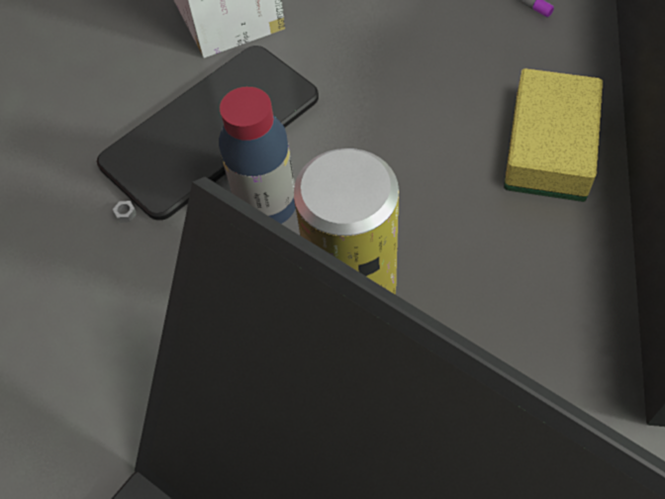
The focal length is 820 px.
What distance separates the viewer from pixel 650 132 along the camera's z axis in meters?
0.516

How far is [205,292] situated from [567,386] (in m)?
0.236

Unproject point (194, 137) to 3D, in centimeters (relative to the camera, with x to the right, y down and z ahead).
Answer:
(-9.9, -8.1, 59.1)

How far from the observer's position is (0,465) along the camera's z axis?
484 millimetres

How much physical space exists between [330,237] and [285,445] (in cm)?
10.2

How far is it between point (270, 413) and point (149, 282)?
18.8 centimetres

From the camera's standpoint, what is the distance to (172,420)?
430mm

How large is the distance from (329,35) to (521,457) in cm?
42.3

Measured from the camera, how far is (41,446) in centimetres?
48.9

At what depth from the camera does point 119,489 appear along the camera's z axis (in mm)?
462

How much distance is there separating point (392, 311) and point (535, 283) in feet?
0.743

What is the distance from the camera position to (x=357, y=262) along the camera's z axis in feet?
1.389

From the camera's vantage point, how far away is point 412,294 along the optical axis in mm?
526

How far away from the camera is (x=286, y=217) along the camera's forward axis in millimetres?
558

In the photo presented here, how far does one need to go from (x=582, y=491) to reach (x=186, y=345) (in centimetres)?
19.7

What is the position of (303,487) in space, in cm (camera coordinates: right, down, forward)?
(-1.4, 11.4, 39.2)

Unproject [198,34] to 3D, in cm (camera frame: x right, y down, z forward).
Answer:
(-10.1, -16.2, 62.0)

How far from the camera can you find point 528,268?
53.1cm
